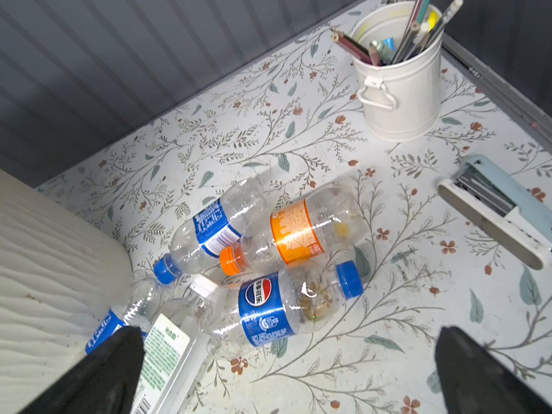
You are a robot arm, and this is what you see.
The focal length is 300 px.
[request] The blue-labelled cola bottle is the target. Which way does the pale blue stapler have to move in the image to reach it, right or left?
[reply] left
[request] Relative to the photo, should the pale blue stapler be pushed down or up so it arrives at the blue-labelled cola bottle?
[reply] down
